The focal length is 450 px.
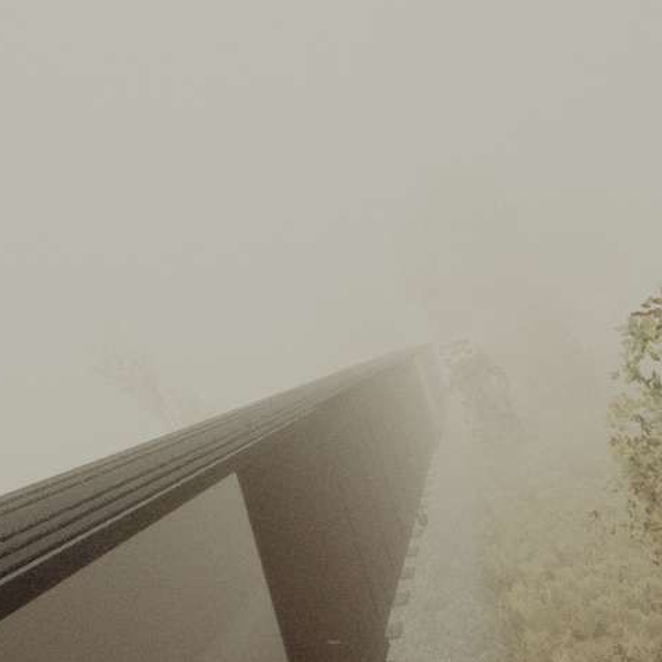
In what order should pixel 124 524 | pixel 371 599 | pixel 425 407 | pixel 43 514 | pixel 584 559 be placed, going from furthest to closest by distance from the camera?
pixel 425 407
pixel 584 559
pixel 371 599
pixel 43 514
pixel 124 524

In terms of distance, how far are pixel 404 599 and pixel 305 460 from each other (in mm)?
5644

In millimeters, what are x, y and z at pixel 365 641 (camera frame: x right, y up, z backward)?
(508, -4264, -6197)

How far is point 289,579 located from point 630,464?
16.0 feet

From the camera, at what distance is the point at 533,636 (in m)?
7.39

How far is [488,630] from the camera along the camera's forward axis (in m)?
8.33

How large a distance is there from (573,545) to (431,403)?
1759cm

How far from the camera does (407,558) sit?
1155 centimetres

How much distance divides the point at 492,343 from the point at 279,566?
109ft

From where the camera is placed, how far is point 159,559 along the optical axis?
7.78m

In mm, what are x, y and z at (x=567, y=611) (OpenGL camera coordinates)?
(4421, -5197, -8092)

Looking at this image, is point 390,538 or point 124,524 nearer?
point 124,524

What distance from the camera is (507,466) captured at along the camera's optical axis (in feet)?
53.8

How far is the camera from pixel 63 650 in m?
6.02

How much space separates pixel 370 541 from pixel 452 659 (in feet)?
8.50

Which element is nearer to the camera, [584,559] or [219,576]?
[219,576]

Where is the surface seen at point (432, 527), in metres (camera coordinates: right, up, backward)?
(3.01, -5.71, -12.91)

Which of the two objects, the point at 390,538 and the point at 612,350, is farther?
the point at 612,350

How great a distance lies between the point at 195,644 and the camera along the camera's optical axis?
7.94m

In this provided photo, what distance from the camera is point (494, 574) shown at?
392 inches

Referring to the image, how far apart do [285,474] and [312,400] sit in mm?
2125

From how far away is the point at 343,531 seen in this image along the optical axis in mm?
6622

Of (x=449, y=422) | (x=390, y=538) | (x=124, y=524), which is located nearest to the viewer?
(x=124, y=524)
